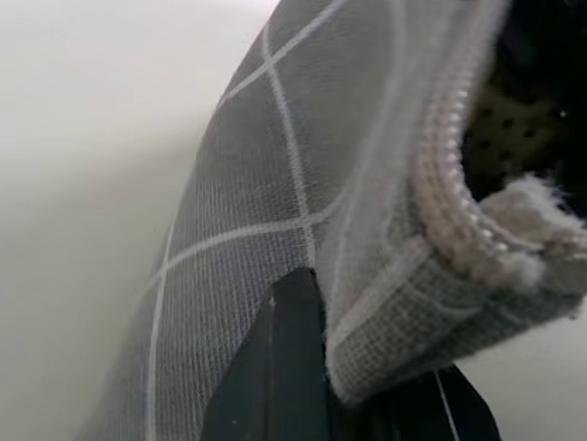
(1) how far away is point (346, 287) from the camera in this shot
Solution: Around 63 millimeters
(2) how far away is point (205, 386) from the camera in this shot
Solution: Around 95 millimeters
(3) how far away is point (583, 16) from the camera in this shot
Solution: Around 111 millimeters
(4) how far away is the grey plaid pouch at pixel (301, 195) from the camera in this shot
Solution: Around 110 millimeters
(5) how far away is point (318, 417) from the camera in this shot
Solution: Around 59 millimeters
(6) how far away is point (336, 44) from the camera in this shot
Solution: Around 109 millimeters
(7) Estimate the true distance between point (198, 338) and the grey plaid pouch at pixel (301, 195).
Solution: Around 34 millimeters
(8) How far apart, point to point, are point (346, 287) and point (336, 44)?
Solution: Around 61 millimeters
